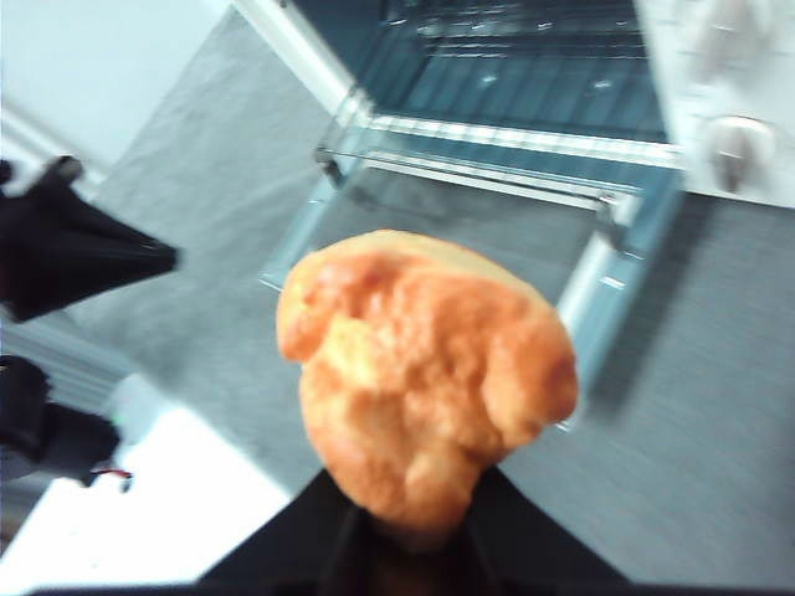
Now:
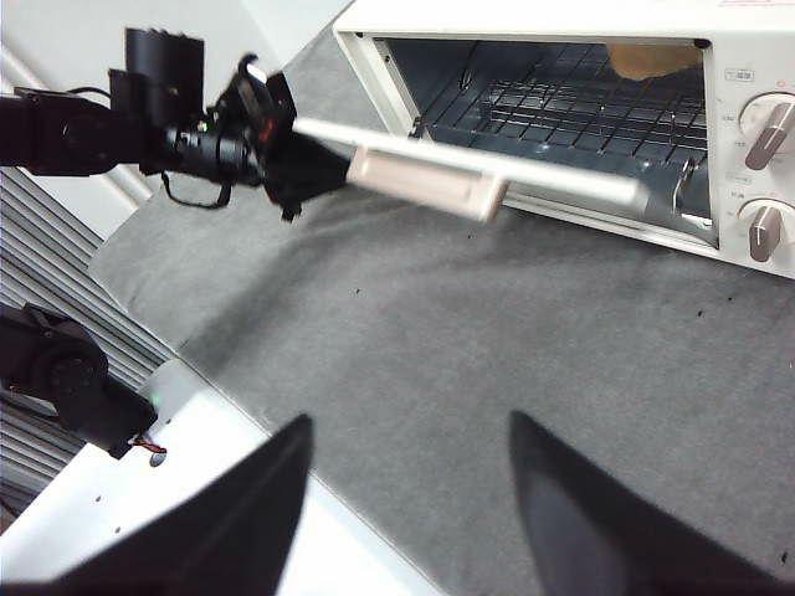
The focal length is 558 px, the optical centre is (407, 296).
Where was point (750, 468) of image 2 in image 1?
[744, 436]
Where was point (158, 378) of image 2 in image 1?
[119, 396]
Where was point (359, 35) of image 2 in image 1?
out of view
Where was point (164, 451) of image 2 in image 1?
[129, 475]
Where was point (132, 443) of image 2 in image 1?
[96, 472]
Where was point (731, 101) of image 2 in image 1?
[662, 1]
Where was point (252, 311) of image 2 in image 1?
[203, 311]
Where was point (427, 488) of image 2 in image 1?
hidden
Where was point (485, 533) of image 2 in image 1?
hidden
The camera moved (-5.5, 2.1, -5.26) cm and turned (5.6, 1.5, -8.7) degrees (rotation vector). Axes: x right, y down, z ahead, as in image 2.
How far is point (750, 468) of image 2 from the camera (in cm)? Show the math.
In image 1: (744, 436)
Lens distortion: small
With the camera's turn undone = (744, 436) rotated by (-5.6, -1.5, 8.7) degrees = (706, 543)
Disparity in y = 543 - 468 = 75 px
Pixels from centre = 543 - 296 = 247 px
Depth = (focal length * move down - pixels from centre * move ahead) / disparity = (558 * 2.1 - 247 * (-5.26)) / 75 = (1171.8 - (-1299.22)) / 75 = 2471.02 / 75 = 32.9 cm
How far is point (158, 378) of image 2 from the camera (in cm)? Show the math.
In image 1: (119, 396)
Lens distortion: small
With the camera's turn undone = (119, 396) rotated by (-5.6, -1.5, 8.7) degrees = (78, 407)
Disparity in x = 78 - 158 = -80 px
Pixels from centre = 78 - 407 = -329 px
Depth = (focal length * move right - pixels from centre * move ahead) / disparity = (558 * (-5.5) - (-329) * (-5.26)) / (-80) = (-3069 - 1730.54) / (-80) = -4799.54 / (-80) = 60.0 cm
